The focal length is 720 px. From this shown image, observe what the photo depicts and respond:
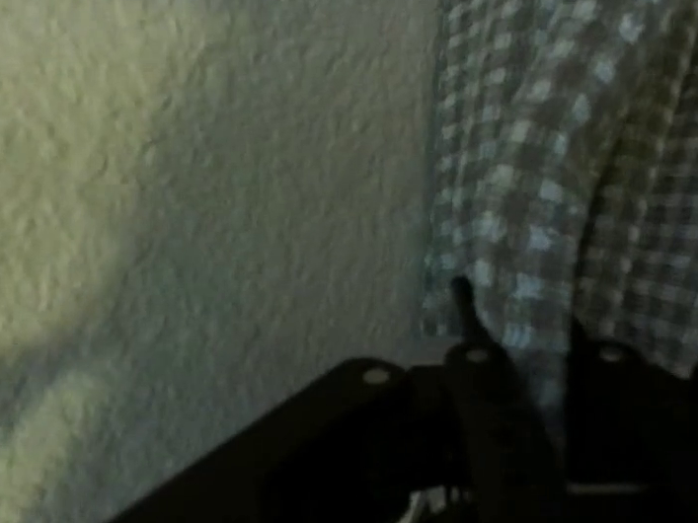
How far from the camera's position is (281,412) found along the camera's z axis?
4.40 inches

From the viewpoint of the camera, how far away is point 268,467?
9.9cm

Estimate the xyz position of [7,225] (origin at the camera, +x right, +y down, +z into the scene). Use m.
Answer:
(-0.058, -0.006, 0.126)

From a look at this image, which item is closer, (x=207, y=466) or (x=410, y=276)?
(x=207, y=466)

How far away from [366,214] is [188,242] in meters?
0.054

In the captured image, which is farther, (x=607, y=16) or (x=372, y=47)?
(x=372, y=47)

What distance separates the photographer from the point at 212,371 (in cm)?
15.8

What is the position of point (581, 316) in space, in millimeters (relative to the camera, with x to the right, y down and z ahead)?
(52, 12, 160)

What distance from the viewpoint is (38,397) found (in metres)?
0.132

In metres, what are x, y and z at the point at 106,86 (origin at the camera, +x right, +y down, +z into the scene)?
(-0.045, -0.033, 0.136)

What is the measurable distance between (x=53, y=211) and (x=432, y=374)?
0.243 ft

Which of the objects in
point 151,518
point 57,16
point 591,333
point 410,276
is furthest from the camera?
point 410,276

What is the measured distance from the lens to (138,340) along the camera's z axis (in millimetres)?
145

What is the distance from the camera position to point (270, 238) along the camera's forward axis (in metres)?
0.166

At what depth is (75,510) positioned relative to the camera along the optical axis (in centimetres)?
13.9

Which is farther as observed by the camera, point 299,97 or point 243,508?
point 299,97

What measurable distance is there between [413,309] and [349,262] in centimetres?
2.9

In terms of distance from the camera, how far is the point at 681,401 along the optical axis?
106 mm

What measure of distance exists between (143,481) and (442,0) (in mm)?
146

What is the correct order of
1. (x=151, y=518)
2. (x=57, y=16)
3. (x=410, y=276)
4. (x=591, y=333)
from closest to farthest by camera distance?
(x=151, y=518) < (x=57, y=16) < (x=591, y=333) < (x=410, y=276)

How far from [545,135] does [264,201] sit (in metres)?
0.064

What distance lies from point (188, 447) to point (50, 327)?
41 millimetres

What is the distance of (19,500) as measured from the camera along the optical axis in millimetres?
132
